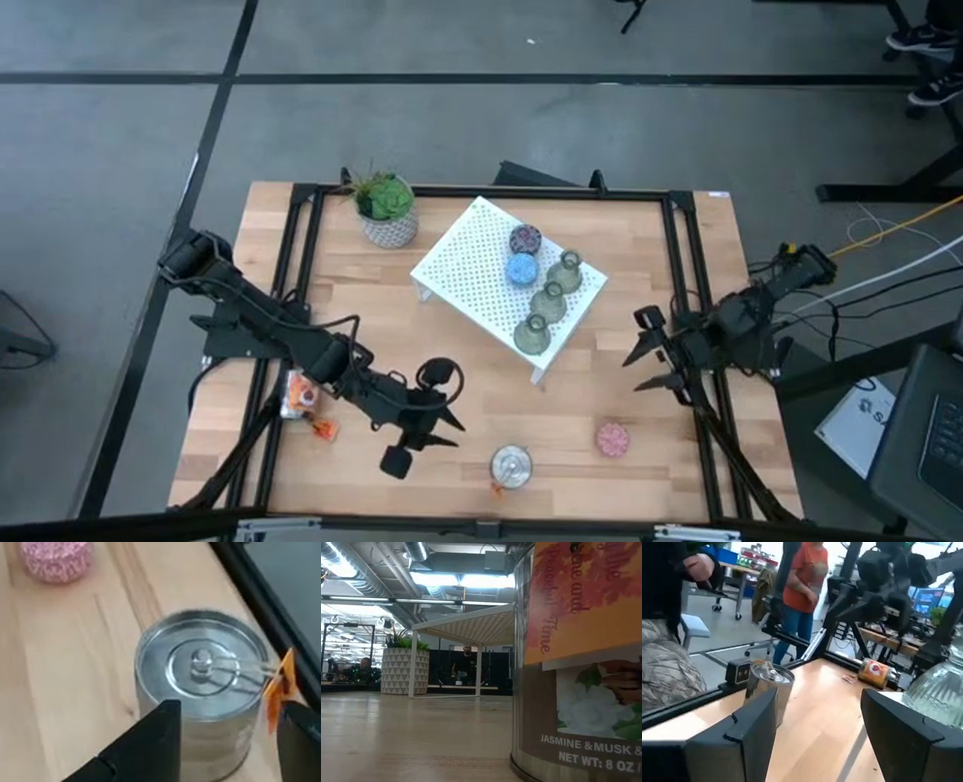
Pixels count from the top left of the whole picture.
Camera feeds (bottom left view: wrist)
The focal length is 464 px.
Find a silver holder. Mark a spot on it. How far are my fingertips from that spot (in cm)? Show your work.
Where the fingertips would meet: pixel (228, 720), depth: about 11.0 cm
Silver holder: pixel (203, 695), depth: about 25.1 cm
Forward = object depth - fingertip depth = 25.1 - 11.0 = 14.1 cm
Right of the fingertips: about 0.0 cm
Down from the fingertips: about 1.1 cm
Distance = sqrt(forward^2 + right^2 + down^2) = sqrt(14.1^2 + 0.0^2 + 1.1^2) = 14.1 cm
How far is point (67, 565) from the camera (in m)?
0.395
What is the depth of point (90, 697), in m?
0.344
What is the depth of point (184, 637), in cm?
26.9
